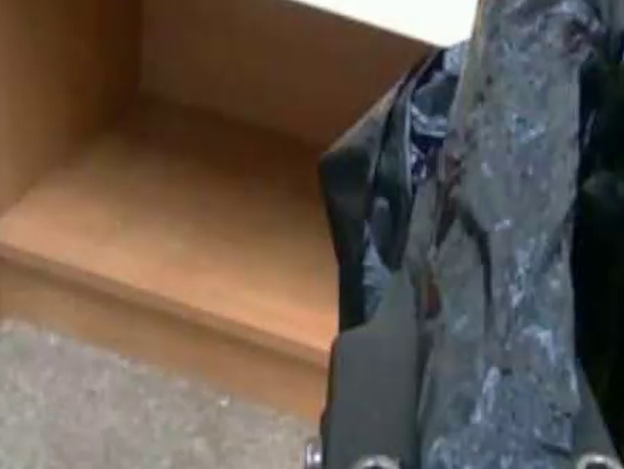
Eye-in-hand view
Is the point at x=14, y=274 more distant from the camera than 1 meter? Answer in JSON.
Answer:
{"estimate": false}
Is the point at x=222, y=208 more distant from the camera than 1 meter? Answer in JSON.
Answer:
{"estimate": false}
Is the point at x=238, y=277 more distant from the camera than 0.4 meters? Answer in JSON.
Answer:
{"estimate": true}
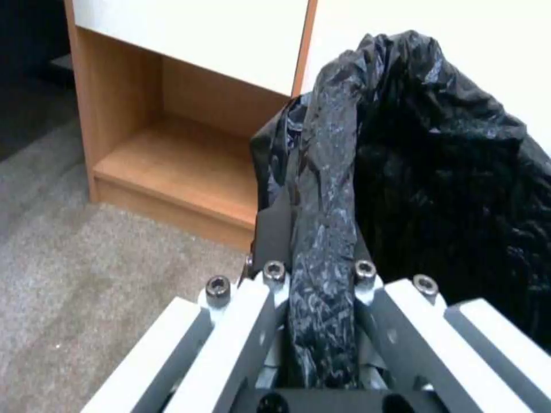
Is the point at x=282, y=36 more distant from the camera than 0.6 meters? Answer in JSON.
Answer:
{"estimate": false}
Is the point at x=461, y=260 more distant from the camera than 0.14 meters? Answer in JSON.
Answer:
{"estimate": true}
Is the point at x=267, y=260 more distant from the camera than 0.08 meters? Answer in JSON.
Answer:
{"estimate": true}
